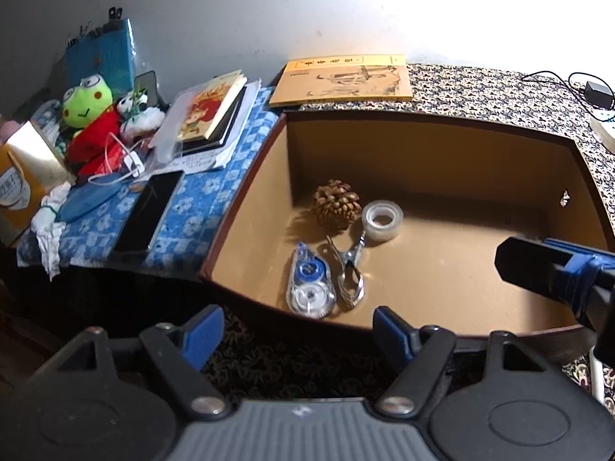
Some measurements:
What does the pinecone measure across?
a) 0.010 m
b) 0.028 m
c) 0.047 m
d) 0.017 m
c
Between the pinecone at pixel (336, 207) and the brown box at pixel (471, 184), what's the distance?
a) 0.564 m
b) 0.296 m
c) 0.081 m
d) 0.155 m
d
What is the depth value of the pinecone?
a) 0.309 m
b) 0.160 m
a
